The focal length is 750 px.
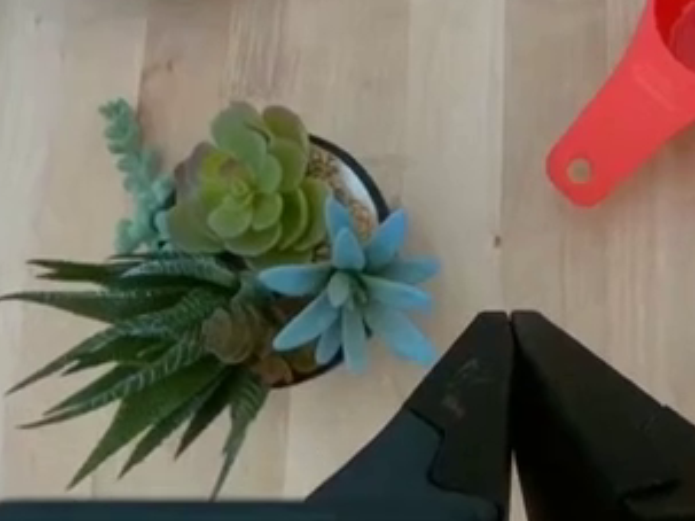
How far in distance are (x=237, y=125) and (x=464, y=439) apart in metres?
0.24

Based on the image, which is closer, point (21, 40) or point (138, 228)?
point (138, 228)

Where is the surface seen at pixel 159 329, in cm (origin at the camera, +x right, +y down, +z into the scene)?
(-5.9, 2.2, 24.8)

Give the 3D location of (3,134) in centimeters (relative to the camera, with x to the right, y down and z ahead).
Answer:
(-17.9, -6.7, 41.4)

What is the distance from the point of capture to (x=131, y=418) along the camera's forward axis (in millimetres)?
259

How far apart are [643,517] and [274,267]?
0.22 meters

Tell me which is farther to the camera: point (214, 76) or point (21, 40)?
point (21, 40)

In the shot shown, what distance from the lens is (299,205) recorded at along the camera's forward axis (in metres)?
0.28

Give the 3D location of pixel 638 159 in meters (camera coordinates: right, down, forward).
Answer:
(0.113, -0.039, 0.276)

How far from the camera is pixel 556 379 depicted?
80 millimetres

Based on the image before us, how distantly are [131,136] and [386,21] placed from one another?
0.14m

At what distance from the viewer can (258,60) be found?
14.89 inches

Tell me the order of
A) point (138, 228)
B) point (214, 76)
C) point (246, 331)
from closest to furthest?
point (246, 331) < point (138, 228) < point (214, 76)

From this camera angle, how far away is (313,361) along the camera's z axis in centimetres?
25.8

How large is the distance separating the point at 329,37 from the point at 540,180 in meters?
0.13

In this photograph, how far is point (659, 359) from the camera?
299 mm

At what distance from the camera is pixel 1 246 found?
1.321 feet

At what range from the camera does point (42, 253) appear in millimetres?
395

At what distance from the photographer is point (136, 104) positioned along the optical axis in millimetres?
395

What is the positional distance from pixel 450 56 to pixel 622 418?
0.990ft

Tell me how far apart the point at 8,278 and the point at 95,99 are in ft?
0.33

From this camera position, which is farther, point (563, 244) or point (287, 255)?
point (563, 244)

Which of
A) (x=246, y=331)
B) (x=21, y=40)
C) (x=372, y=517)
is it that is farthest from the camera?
(x=21, y=40)
